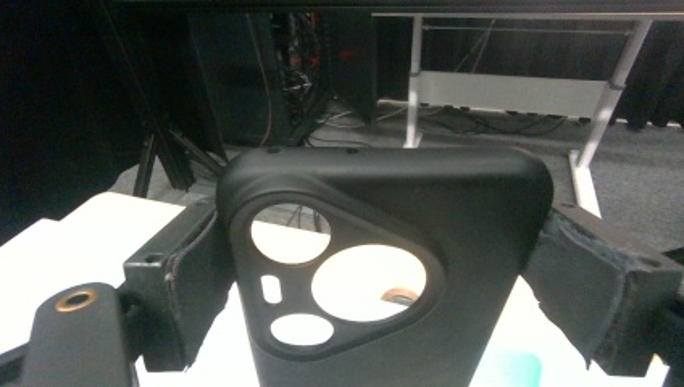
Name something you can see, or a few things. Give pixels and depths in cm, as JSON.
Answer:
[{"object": "black phone case", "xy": [387, 266], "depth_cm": 44.4}]

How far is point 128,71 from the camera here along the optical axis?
127.8cm

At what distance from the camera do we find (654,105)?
1719mm

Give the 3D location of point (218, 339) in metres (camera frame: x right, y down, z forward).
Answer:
(-0.126, 0.151, 0.360)

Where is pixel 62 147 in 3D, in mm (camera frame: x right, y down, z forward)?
(-970, -157, 1209)

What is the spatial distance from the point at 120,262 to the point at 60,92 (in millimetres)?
1062

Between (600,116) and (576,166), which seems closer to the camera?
(600,116)

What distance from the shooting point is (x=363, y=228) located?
0.079 meters

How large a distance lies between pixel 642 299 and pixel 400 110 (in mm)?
2074

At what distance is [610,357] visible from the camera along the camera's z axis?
6.7cm

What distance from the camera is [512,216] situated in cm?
8.1

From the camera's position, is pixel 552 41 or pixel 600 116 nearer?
pixel 600 116

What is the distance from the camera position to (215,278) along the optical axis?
0.083m

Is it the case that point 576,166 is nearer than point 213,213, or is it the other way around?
point 213,213

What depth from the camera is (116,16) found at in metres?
1.178

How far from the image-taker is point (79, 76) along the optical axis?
48.05 inches

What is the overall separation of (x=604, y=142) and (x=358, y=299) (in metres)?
1.858

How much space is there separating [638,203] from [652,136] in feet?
1.967
